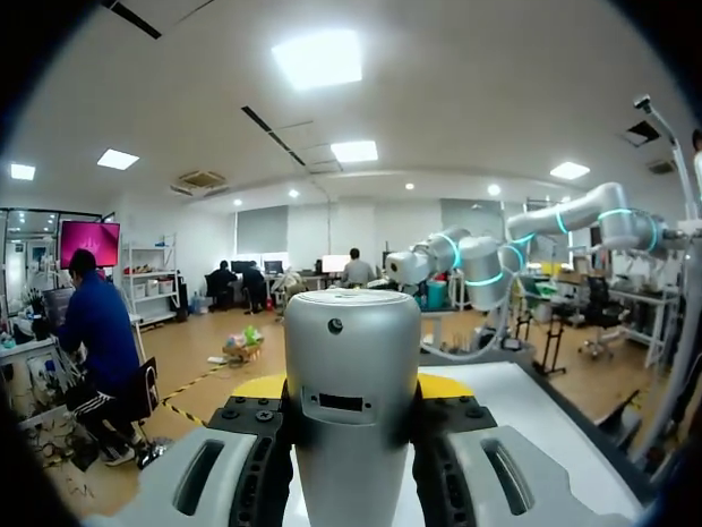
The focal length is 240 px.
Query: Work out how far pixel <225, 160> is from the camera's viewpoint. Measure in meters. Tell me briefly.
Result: Measured from the camera, pixel <225, 160> is 2.944m away.
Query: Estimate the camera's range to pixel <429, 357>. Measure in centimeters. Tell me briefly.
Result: Pixel <429, 357> sits 72.7cm from the camera.
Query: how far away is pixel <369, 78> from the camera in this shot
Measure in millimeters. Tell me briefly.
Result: From the lens, pixel <369, 78> is about 1619mm away.
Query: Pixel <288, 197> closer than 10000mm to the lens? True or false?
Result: True.
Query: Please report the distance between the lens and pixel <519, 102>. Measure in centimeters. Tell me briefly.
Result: Along the camera's viewing axis, pixel <519, 102> is 154.0cm out.
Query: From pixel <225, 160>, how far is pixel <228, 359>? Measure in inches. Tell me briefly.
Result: Pixel <225, 160> and pixel <228, 359> are 107.0in apart.
